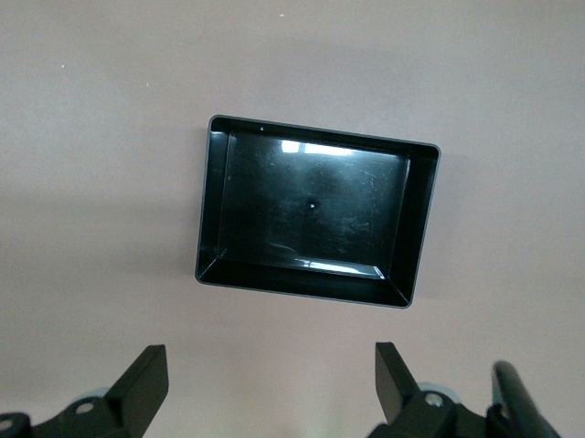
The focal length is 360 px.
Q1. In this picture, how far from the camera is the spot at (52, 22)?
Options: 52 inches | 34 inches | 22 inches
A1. 22 inches

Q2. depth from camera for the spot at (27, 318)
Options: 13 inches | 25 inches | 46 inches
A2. 25 inches

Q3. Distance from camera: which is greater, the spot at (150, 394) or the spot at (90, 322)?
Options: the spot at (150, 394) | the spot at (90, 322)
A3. the spot at (90, 322)

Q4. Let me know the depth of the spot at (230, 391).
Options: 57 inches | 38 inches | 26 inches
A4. 26 inches

